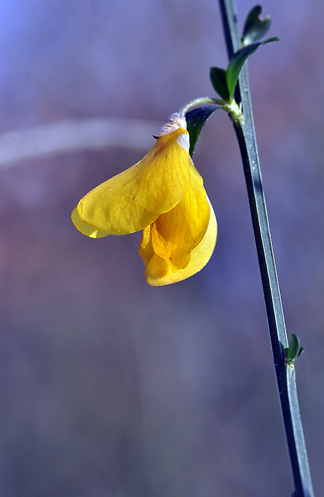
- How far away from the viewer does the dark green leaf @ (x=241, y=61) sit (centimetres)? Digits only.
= 6.1
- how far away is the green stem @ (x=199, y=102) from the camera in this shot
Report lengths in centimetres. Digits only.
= 6.0
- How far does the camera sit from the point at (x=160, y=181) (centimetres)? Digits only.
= 5.3
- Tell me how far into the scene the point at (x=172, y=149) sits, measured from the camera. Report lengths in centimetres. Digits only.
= 5.7
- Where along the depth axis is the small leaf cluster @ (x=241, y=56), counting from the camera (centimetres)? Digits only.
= 6.1
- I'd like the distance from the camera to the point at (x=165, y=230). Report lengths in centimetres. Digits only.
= 5.7
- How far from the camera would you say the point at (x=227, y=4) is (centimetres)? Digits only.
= 7.1
